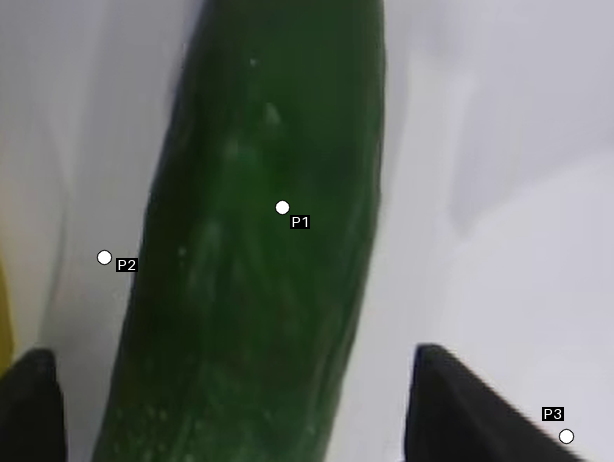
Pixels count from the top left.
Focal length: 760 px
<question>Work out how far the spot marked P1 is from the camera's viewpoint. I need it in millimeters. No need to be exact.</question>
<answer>125 millimeters</answer>
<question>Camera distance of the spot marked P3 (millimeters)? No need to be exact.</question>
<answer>184 millimeters</answer>
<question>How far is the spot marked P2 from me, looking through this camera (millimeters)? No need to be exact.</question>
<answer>174 millimeters</answer>
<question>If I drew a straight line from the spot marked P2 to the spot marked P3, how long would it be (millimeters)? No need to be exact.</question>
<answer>115 millimeters</answer>
